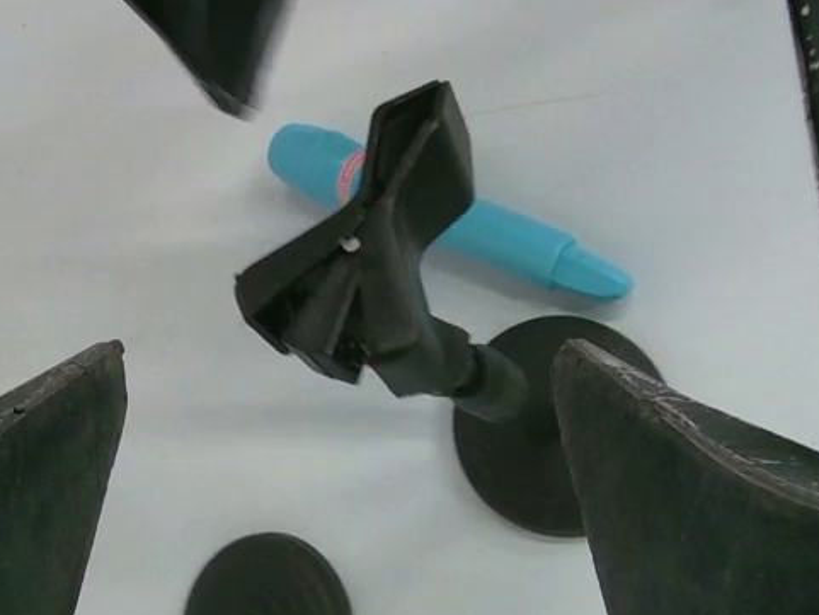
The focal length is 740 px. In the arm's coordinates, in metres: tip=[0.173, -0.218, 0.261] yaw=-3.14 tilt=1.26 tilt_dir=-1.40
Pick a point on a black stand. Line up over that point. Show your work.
Black stand: at (268, 609)
Where the gripper would land: (373, 378)
Error right in the picture ≈ -0.178 m
Error up in the picture ≈ -0.071 m
Picture right, in the arm's axes = (cos(yaw), sin(yaw)) = (cos(-3.14), sin(-3.14)) = (-1.000, -0.002)
Picture up, in the arm's axes = (-sin(yaw), cos(yaw)) = (0.002, -1.000)
Move = error right × picture right + error up × picture up = -0.178 × (-1.000, -0.002) + (-0.071) × (0.002, -1.000) = (0.178, 0.071) m
Target = tip + move = (0.173, -0.218) + (0.178, 0.071) = (0.351, -0.147) m
Length of the move = √(0.178² + 0.071²) = 0.192 m
Lined up to begin with (within 0.02 m)? 0.192 ≥ 0.02, so no
